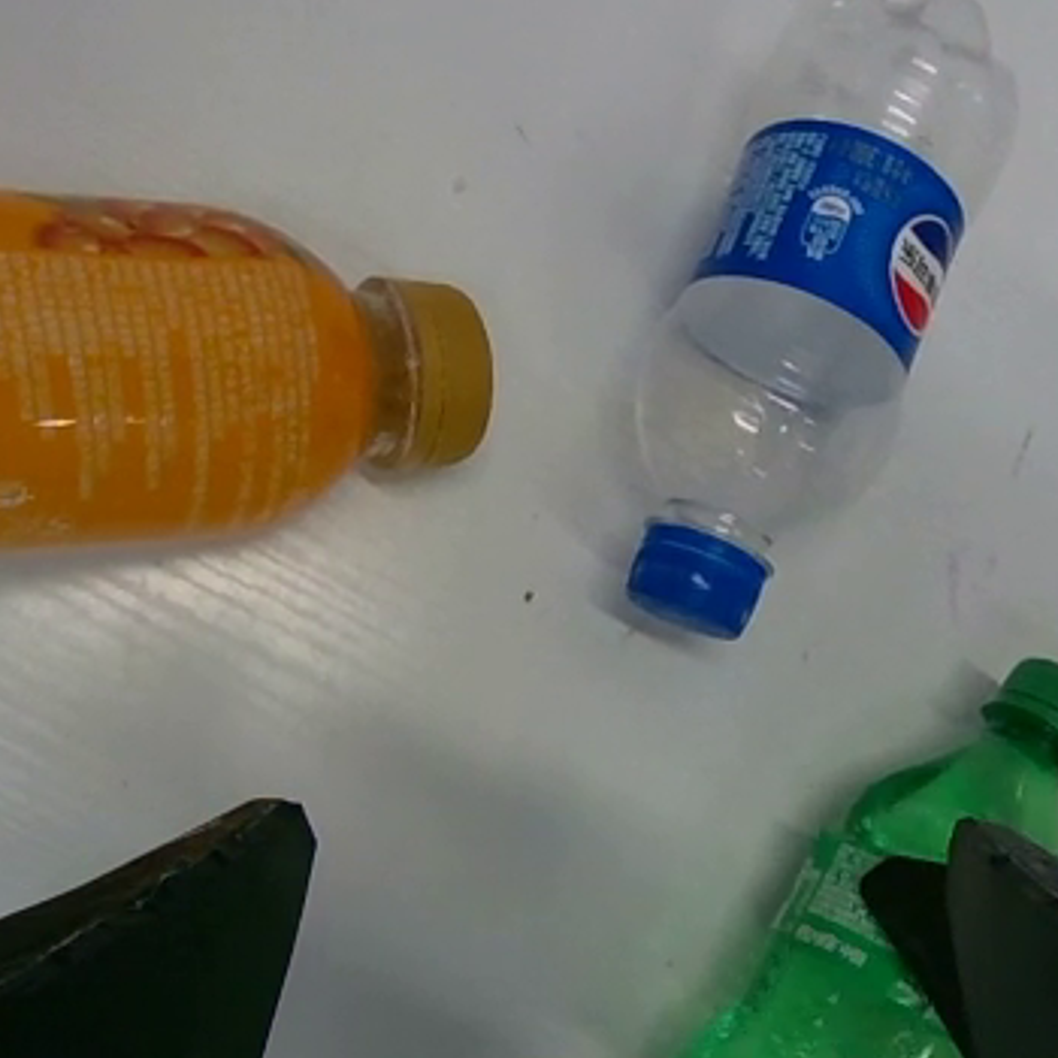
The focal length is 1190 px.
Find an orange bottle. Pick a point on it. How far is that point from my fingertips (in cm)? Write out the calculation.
Where the fingertips would meet: at (618, 837), depth ≈ 14.9 cm
Orange bottle: at (74, 367), depth ≈ 19.3 cm
Forward = object depth − fingertip depth = 19.3 − 14.9 = 4.4 cm
Right of the fingertips ≈ -9.1 cm
Down from the fingertips ≈ -7.2 cm
Straight-line distance = √(forward² + right² + down²) = √(4.4² + (-9.1)² + (-7.2)²) = 12.4 cm
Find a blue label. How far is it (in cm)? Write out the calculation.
Location: (838, 216)
Edges: (735, 183), (944, 271)
Size in pixels = √((944 − 735)² + (271 − 183)²) = 227 px
Real size ≈ 5.2 cm
Depth = focal length × real size / size in pixels = 1190 × 5.2 / 227 = 27.3 cm
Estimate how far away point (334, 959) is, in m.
0.28
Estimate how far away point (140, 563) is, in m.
0.26
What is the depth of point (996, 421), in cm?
34.2
